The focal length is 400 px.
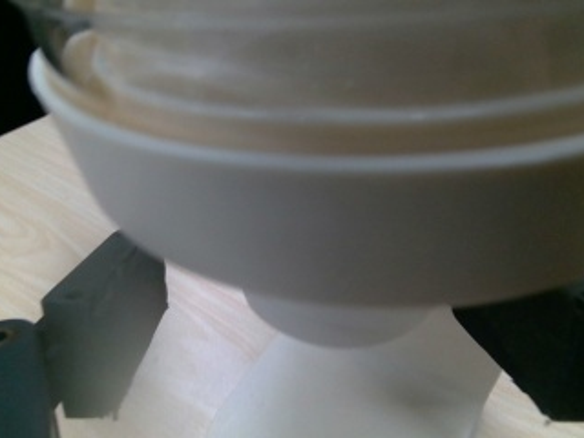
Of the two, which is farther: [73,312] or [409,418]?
[409,418]

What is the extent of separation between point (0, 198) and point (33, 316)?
17.3cm

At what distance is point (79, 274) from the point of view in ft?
0.23

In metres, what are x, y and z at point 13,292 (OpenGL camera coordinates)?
(-0.196, -0.052, -0.269)

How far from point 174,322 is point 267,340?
2.37 inches

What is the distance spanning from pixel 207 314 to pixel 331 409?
0.10m

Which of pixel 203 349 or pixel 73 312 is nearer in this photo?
pixel 73 312

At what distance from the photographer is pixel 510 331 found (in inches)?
3.14

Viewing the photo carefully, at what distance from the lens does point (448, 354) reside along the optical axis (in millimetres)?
200

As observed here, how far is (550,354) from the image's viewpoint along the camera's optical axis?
72mm

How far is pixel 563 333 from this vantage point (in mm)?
69

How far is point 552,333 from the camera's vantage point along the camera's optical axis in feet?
0.23

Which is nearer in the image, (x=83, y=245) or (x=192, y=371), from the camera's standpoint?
(x=192, y=371)

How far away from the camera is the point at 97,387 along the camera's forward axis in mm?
68

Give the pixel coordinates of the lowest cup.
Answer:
(344, 227)

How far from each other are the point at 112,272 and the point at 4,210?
354mm

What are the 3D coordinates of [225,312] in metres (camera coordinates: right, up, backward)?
(-0.041, -0.058, -0.245)

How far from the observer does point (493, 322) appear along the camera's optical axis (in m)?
0.08
